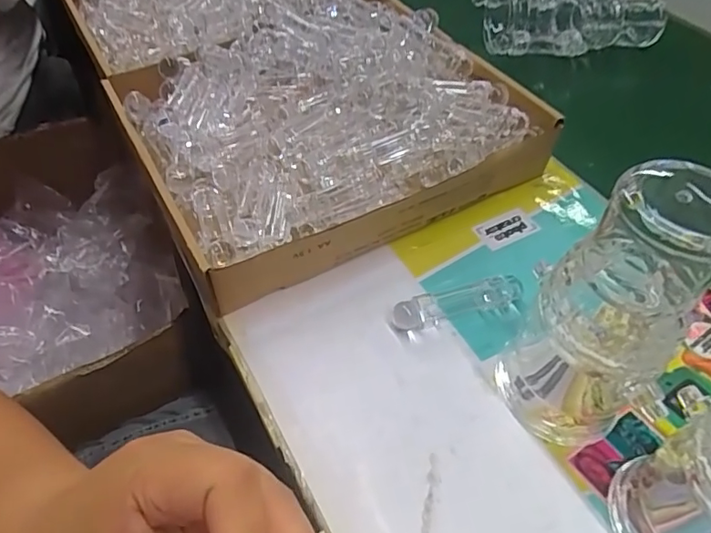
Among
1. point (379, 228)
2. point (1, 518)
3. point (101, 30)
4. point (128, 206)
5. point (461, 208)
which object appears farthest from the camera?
point (128, 206)

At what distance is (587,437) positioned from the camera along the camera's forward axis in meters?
0.355

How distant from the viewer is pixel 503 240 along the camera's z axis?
46.1 centimetres

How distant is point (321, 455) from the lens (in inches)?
13.80

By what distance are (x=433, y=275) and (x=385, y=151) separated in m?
0.110

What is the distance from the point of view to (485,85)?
0.485m

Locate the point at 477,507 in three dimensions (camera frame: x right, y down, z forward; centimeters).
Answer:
(7.0, 14.1, 33.1)

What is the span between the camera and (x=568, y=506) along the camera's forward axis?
335 mm

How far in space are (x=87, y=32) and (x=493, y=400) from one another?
0.572 metres

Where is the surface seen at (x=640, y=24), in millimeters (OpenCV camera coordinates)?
(307, -265, 638)

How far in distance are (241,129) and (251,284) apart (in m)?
0.153

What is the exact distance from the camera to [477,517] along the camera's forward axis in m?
0.328

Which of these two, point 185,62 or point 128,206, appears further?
point 128,206

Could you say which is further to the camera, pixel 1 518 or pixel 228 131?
pixel 228 131

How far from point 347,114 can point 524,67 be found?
31.0cm

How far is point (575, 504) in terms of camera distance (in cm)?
33.6

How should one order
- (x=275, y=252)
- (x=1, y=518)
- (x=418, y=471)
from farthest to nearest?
1. (x=275, y=252)
2. (x=418, y=471)
3. (x=1, y=518)

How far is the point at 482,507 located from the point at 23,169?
71.8cm

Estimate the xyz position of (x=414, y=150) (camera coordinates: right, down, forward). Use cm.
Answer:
(4.8, -9.8, 47.2)

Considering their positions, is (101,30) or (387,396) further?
(101,30)

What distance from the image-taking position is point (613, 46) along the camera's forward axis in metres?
0.661

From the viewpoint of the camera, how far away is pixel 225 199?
0.448 meters

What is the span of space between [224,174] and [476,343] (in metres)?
0.233
